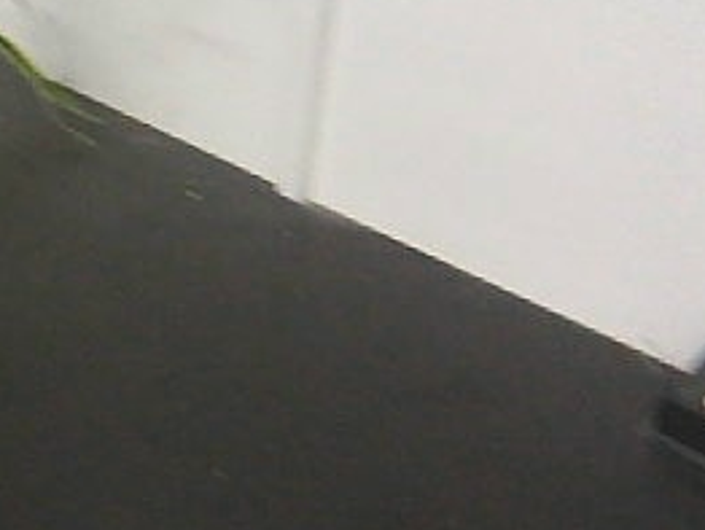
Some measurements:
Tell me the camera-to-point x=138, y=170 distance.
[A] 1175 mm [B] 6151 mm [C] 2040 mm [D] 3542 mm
A
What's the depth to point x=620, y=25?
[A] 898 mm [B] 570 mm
A
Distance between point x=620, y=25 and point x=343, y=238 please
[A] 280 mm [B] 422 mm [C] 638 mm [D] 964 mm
A
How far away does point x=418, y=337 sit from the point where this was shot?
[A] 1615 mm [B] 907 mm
B
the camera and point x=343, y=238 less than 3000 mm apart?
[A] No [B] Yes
B
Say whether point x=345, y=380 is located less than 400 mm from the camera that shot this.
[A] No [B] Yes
A
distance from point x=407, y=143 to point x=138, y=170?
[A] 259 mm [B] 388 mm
A
